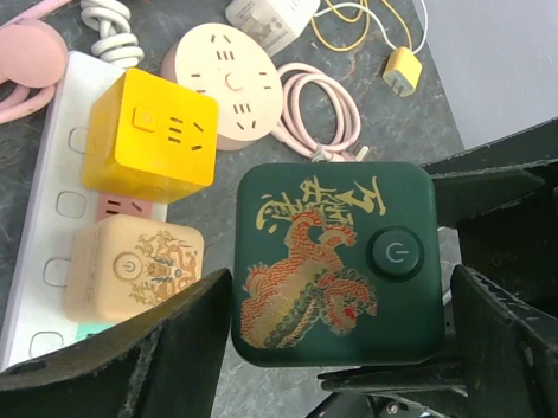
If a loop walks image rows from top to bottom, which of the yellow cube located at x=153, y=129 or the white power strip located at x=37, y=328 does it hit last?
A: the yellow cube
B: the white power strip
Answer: B
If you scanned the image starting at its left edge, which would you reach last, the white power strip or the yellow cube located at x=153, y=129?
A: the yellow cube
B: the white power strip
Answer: A
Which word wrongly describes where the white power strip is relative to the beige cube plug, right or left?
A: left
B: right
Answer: B
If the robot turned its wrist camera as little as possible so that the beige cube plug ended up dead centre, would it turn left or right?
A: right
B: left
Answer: B
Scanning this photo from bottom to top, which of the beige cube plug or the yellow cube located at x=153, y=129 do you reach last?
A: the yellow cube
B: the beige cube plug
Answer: A
